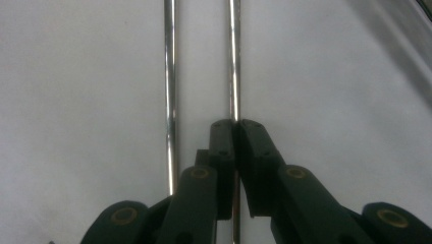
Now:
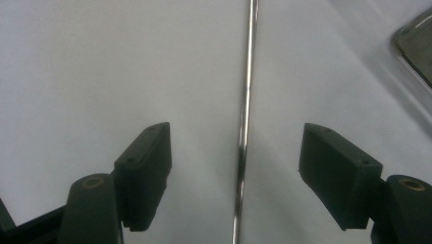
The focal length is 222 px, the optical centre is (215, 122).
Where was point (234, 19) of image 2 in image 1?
out of view
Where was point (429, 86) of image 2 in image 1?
[431, 19]
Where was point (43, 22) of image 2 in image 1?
out of view
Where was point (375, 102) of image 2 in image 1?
[350, 49]
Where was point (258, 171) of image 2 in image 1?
[195, 150]
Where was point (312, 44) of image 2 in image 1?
out of view
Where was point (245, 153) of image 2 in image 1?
[177, 129]
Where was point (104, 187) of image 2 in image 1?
on the gripper
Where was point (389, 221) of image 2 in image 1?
on the gripper
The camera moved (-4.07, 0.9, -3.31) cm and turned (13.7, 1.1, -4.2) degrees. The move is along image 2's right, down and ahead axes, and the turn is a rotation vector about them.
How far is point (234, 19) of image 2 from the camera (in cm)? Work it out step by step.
Match in image 1: out of view, so can't triangulate
Estimated depth ~ 14.9 cm
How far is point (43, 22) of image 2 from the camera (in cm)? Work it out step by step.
Match in image 1: out of view, so can't triangulate
Estimated depth ~ 15.1 cm
